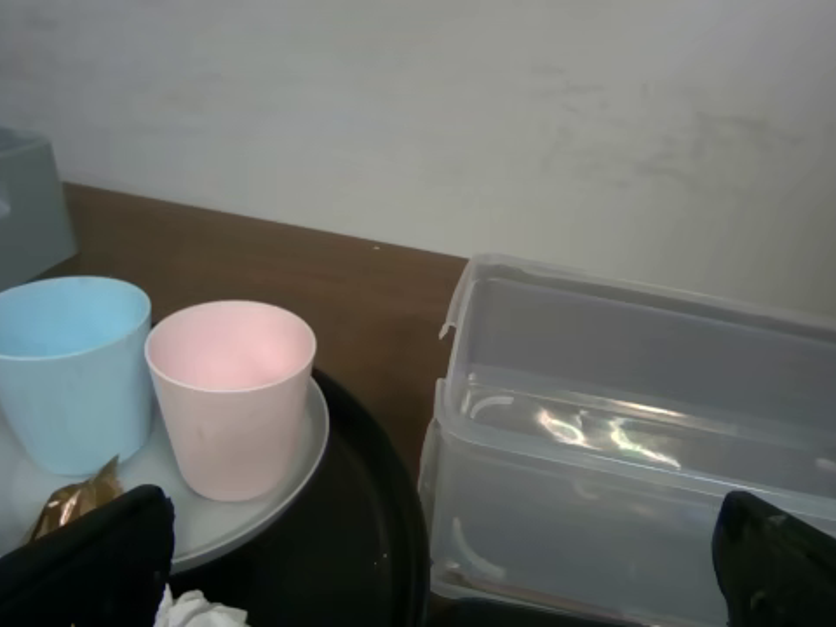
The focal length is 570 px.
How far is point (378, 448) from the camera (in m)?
0.319
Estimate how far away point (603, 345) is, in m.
0.388
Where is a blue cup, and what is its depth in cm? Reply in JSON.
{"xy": [54, 333], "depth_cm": 29.1}
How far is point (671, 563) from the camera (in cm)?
24.3
